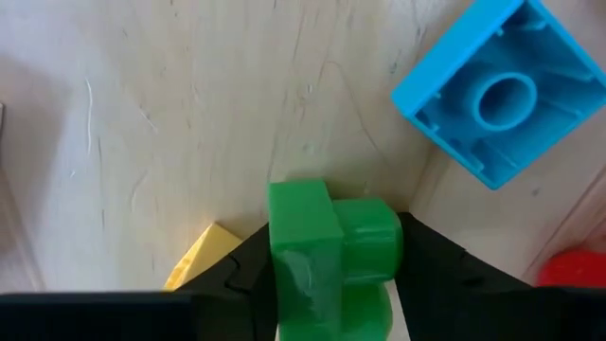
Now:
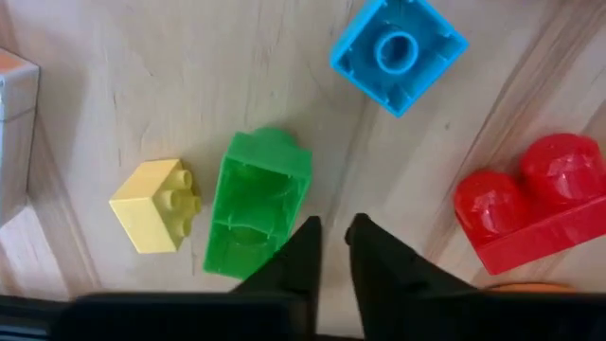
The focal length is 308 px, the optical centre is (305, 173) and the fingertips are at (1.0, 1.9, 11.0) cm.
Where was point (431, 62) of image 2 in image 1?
[549, 117]
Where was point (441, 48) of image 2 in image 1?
[568, 97]
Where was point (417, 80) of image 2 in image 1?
[522, 141]
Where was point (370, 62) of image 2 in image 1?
[454, 114]
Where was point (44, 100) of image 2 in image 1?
[6, 147]
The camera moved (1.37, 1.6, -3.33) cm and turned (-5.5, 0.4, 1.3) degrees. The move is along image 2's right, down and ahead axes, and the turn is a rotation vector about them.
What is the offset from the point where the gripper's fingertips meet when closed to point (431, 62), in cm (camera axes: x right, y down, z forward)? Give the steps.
Match in image 1: (549, 117)
Lens distortion: small
Corrected for the turn = (549, 117) rotated by (5.5, -0.4, -1.3) degrees = (549, 81)
Parallax in x = 549 − 431 = 118 px
Pixels from centre = 549 − 305 = 244 px
Depth = (focal length × move right − pixels from centre × move ahead) / parallax = (308 × 1.37 − 244 × (-3.33)) / 118 = (421.96 − (-812.52)) / 118 = 1234.48 / 118 = 10.5 cm
Right of the camera = (x − centre x) × depth / focal length = (431 − 305) × 10.5 / 308 = 4.3 cm
Down from the camera = (y − centre y) × depth / focal length = (62 − 173) × 10.5 / 308 = -3.8 cm
Offset = (right, down, depth) − fingertips = (4.3, -3.8, 10.5) − (1.0, 1.9, 11.0) = (3.3, -5.7, -0.5) cm
Between the fingers? no
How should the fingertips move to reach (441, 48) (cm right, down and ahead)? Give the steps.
Match in image 1: (568, 97)
Lens distortion: small
Corrected for the turn = (568, 97) rotated by (5.5, -0.4, -1.3) degrees = (570, 59)
Parallax in x = 570 − 441 = 129 px
Pixels from centre = 570 − 305 = 265 px
Depth = (focal length × move right − pixels from centre × move ahead) / parallax = (308 × 1.37 − 265 × (-3.33)) / 129 = (421.96 − (-882.45)) / 129 = 1304.41 / 129 = 10.1 cm
Right of the camera = (x − centre x) × depth / focal length = (441 − 305) × 10.1 / 308 = 4.5 cm
Down from the camera = (y − centre y) × depth / focal length = (48 − 173) × 10.1 / 308 = -4.1 cm
Offset = (right, down, depth) − fingertips = (4.5, -4.1, 10.1) − (1.0, 1.9, 11.0) = (3.5, -6.0, -0.9) cm
Between the fingers? no
